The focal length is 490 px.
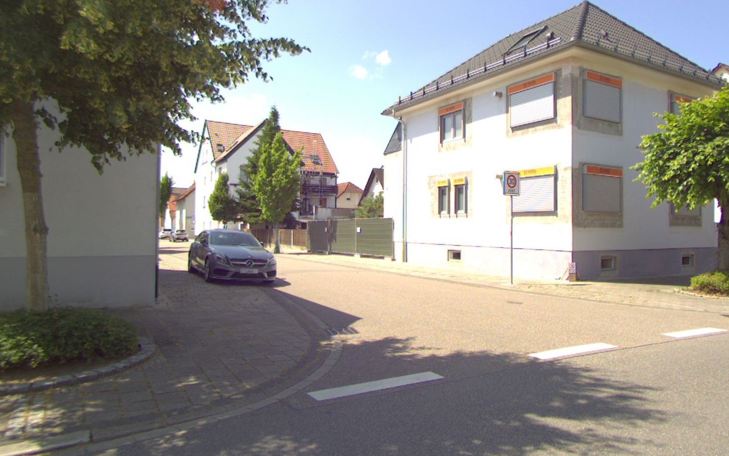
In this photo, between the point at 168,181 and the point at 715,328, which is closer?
the point at 715,328

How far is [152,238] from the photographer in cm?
907

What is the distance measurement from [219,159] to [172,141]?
155 feet

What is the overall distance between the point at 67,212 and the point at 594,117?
14.8 metres

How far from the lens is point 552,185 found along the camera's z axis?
1541 cm

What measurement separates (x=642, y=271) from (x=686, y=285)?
3790 mm

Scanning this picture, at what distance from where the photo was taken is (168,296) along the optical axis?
31.0 feet

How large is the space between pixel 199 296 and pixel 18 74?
629cm

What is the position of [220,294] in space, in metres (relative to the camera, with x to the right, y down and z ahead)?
(-2.98, 1.32, 10.07)

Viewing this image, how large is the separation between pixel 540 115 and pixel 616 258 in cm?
521

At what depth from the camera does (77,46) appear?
332 centimetres

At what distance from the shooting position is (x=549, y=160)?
1557 centimetres

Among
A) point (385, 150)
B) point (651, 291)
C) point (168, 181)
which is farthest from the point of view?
point (168, 181)

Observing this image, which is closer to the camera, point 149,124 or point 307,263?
point 149,124

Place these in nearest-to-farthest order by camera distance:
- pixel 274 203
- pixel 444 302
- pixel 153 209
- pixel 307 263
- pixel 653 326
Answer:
pixel 653 326
pixel 153 209
pixel 444 302
pixel 307 263
pixel 274 203

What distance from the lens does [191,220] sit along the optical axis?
231ft

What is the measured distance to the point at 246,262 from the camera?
12857 millimetres

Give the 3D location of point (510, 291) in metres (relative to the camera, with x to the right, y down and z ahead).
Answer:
(3.53, 1.48, 11.93)

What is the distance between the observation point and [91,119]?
5597mm

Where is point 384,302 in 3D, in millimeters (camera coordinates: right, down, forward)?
(399, 1419, 9695)

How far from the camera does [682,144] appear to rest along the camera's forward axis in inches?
483

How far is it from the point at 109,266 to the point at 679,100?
1380cm

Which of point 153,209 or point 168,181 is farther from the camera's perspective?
point 168,181
